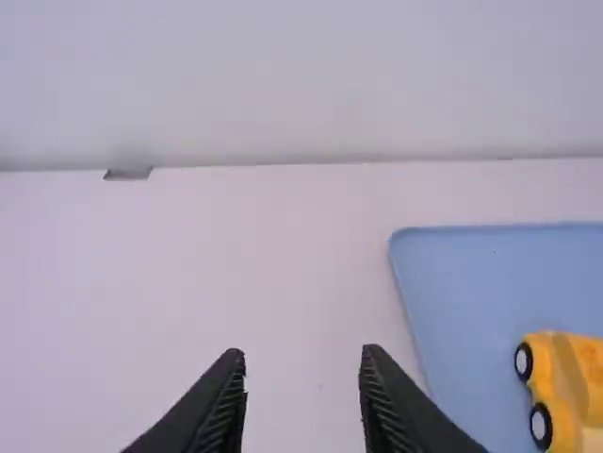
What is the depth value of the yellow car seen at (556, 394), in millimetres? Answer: It's about 248 millimetres away.
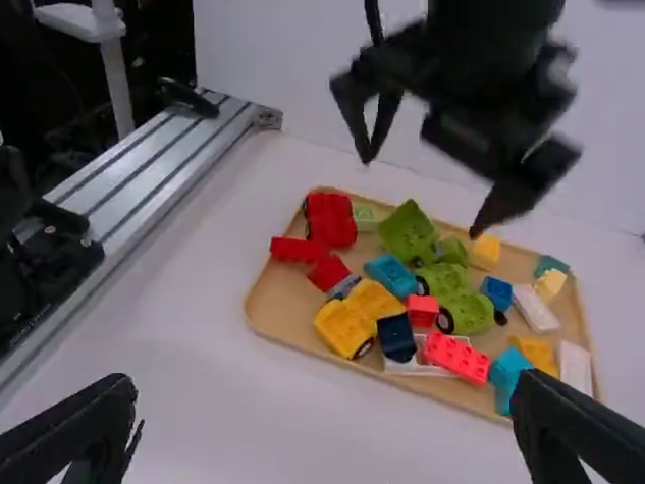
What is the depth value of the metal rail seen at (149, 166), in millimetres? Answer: It's about 519 millimetres away.
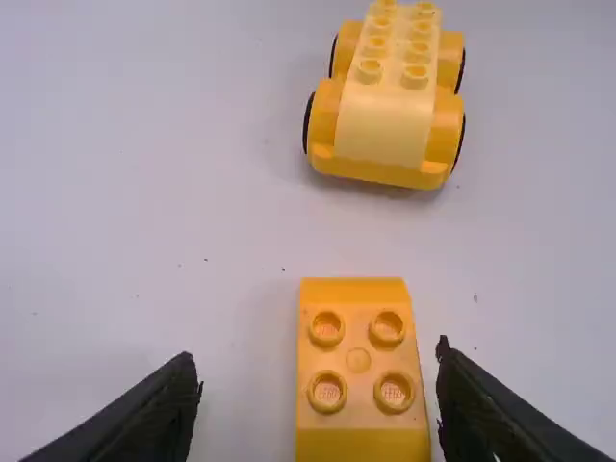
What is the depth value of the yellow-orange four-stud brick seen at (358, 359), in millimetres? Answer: It's about 92 millimetres away.
